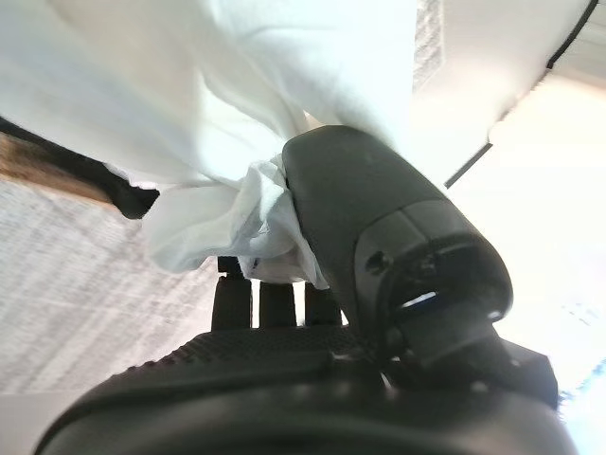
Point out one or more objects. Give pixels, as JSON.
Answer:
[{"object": "white cloth", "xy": [190, 96]}]

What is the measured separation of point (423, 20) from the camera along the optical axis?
1290 mm
